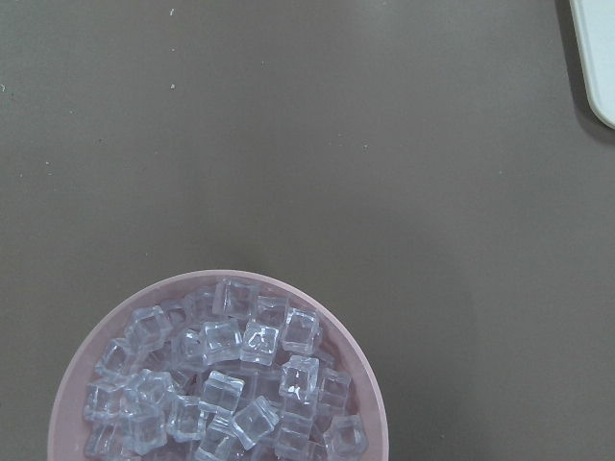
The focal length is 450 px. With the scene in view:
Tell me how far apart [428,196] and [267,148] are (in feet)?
0.46

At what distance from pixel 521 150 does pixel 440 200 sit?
0.08 metres

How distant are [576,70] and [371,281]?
0.834 feet

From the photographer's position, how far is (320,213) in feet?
1.22

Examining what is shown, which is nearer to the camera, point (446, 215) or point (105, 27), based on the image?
point (446, 215)

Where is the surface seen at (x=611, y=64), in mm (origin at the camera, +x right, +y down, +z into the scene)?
(261, -145, 381)

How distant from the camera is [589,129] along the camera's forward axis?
0.38 metres

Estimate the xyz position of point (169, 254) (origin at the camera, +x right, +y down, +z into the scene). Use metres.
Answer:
(-0.115, 0.017, 0.373)

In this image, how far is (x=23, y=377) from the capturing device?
362 mm

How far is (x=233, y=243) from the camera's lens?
0.37 meters

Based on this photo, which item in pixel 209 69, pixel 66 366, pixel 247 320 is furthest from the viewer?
pixel 209 69

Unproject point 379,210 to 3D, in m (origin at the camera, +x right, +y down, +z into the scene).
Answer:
(0.059, -0.019, 0.372)

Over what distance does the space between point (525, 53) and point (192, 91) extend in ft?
0.95

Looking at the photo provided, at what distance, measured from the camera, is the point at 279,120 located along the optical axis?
385 millimetres

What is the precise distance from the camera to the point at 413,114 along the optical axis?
1.254ft

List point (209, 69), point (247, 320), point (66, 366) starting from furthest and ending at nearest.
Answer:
1. point (209, 69)
2. point (66, 366)
3. point (247, 320)

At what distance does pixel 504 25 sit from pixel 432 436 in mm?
351

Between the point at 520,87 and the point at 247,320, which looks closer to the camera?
the point at 247,320

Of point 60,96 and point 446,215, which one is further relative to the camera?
point 60,96

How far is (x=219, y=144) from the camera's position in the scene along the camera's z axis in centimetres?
38.4

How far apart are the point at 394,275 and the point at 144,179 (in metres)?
0.23

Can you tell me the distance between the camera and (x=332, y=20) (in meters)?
0.40

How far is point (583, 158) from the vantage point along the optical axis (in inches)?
14.64
